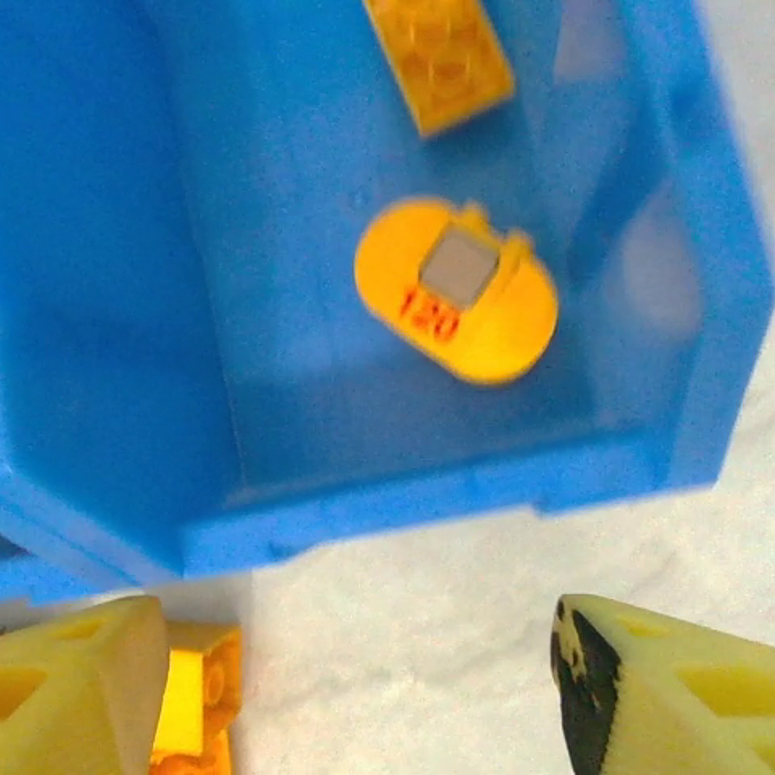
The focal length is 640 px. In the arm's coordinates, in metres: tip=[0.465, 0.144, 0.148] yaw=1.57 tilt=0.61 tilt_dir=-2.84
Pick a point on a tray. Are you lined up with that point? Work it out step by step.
Tray: pixel (404, 501)
Going straight down, the gripper lands at: (434, 535)
Offset right in the picture ≈ -0.002 m
Offset up in the picture ≈ 0.015 m
Picture right, in the arm's axes = (cos(yaw), sin(yaw)) = (cos(1.57), sin(1.57)) = (0.001, 1.000)
Picture up, in the arm's axes = (-sin(yaw), cos(yaw)) = (-1.000, 0.001)
Move = offset right * picture right + offset up * picture up = -0.002 * (0.001, 1.000) + 0.015 * (-1.000, 0.001) = (-0.015, -0.002) m
Target = tip + move = (0.465, 0.144) + (-0.015, -0.002) = (0.450, 0.142) m
Distance to move = sqrt((-0.015)^2 + (-0.002)^2) = 0.015 m
Lined up (within 0.02 m)? 0.015 < 0.02, so yes
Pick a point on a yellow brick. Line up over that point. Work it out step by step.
Yellow brick: pixel (439, 57)
Going straight down, the gripper lands at: (434, 535)
Offset right in the picture ≈ 0.009 m
Offset up in the picture ≈ 0.157 m
Picture right, in the arm's axes = (cos(yaw), sin(yaw)) = (cos(1.57), sin(1.57)) = (0.001, 1.000)
Picture up, in the arm's axes = (-sin(yaw), cos(yaw)) = (-1.000, 0.001)
Move = offset right * picture right + offset up * picture up = 0.009 * (0.001, 1.000) + 0.157 * (-1.000, 0.001) = (-0.157, 0.009) m
Target = tip + move = (0.465, 0.144) + (-0.157, 0.009) = (0.308, 0.153) m
Distance to move = sqrt((-0.157)^2 + 0.009^2) = 0.157 m
Lined up to begin with (within 0.02 m)? 0.157 >= 0.02, so no
